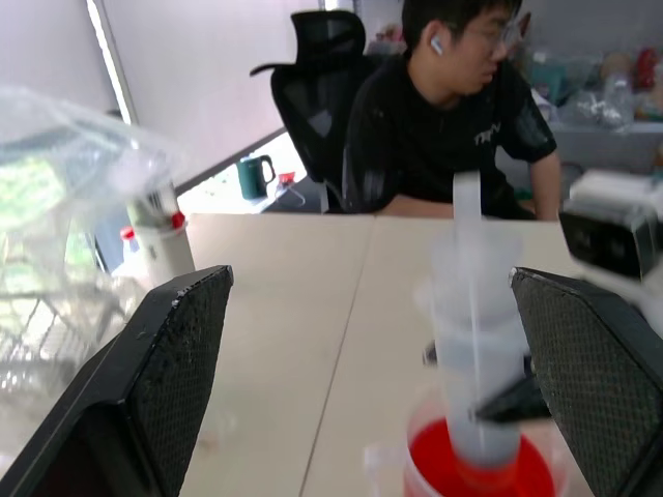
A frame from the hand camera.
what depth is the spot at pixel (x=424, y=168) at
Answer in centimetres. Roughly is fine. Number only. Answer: 93
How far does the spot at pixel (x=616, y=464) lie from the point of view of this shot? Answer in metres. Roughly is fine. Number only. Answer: 0.06
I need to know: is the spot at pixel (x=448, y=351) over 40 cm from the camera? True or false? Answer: false
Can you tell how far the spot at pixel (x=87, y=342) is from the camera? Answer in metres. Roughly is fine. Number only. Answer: 0.27
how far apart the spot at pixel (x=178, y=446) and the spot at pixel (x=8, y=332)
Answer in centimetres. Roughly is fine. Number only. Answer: 27
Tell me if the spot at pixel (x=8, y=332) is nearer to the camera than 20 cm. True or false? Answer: false
